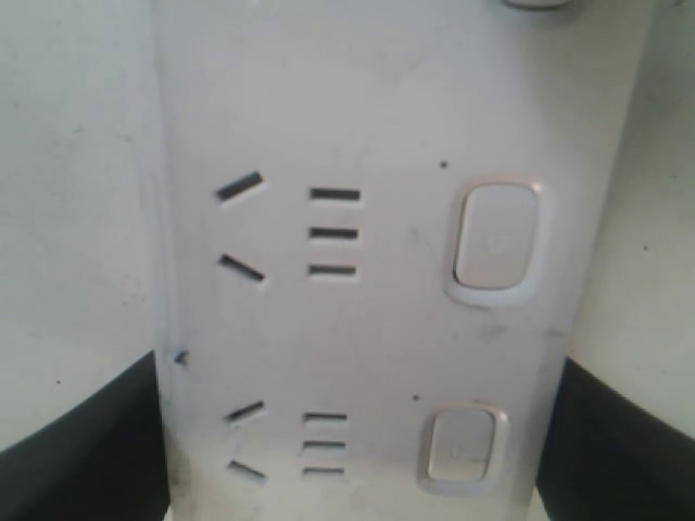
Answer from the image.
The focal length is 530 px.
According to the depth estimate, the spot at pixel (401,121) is 6.3 centimetres from the camera.
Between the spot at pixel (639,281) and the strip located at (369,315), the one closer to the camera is the strip located at (369,315).
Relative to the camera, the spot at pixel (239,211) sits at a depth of 6.8 centimetres.
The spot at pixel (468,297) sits 7.3 centimetres from the camera.
